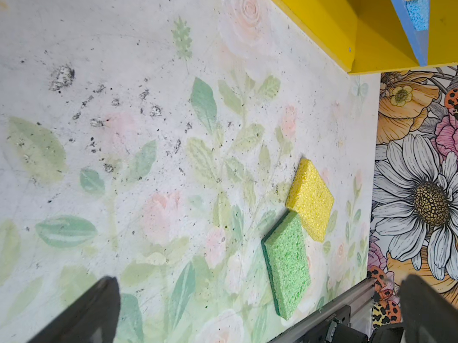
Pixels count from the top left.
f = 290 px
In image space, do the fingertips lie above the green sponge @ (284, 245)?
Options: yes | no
no

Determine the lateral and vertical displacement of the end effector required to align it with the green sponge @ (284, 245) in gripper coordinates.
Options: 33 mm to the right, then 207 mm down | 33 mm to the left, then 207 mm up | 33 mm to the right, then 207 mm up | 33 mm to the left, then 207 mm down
33 mm to the right, then 207 mm down

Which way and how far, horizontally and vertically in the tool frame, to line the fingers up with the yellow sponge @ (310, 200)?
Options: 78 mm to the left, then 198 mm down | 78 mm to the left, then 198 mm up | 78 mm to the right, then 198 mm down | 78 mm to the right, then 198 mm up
78 mm to the right, then 198 mm down

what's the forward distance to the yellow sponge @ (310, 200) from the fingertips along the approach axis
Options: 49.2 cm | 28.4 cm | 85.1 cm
28.4 cm

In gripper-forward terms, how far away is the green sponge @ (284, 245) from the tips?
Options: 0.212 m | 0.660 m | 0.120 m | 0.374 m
0.212 m

